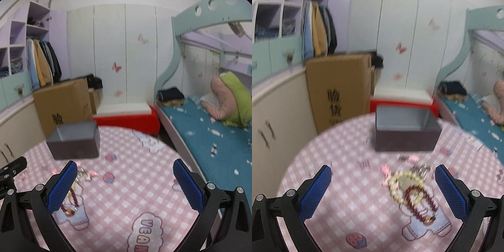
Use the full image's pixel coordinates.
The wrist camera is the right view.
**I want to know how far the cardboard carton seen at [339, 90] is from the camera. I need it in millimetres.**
865 mm

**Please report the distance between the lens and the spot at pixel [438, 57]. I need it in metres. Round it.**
1.29 m

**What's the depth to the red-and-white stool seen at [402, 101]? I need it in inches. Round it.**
52 in

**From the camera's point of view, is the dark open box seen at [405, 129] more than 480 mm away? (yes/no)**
no

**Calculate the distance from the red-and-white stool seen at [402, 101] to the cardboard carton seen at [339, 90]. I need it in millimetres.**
686 mm

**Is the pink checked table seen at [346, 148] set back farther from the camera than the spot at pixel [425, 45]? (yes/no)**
no

